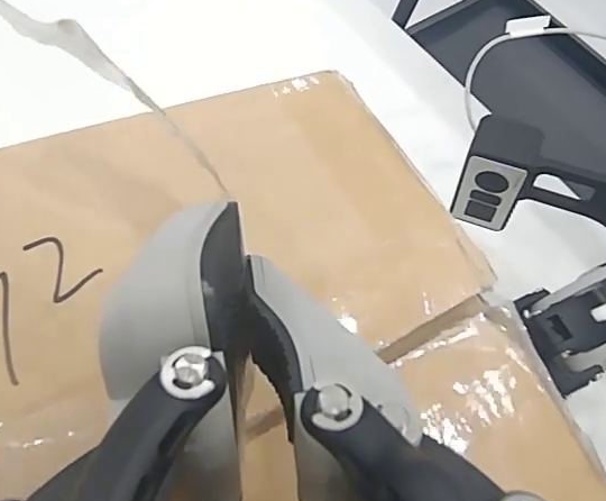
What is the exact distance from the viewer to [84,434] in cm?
14.1

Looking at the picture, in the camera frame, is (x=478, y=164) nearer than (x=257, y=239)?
No

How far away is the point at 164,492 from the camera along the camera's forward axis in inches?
3.05

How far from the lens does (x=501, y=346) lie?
19.5cm

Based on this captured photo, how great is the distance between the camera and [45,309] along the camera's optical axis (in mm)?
155

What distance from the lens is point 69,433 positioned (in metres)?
0.140

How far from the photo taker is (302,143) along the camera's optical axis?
0.715 ft

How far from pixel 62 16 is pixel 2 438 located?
0.391 meters

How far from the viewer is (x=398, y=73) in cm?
51.5

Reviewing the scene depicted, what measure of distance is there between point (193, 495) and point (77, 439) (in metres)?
0.069

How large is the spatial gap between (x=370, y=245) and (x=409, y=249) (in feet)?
0.050

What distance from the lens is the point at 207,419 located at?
8.6 centimetres

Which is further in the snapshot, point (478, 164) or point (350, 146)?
point (478, 164)

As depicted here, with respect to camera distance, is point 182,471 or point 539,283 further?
point 539,283

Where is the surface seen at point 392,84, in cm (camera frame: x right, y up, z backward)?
(8.3, 15.4, -50.4)

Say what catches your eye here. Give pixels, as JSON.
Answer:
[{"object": "clear tape strip", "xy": [74, 41]}]

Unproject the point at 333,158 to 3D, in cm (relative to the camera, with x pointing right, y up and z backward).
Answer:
(1.2, 3.7, -21.8)

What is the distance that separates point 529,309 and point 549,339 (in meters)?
0.021
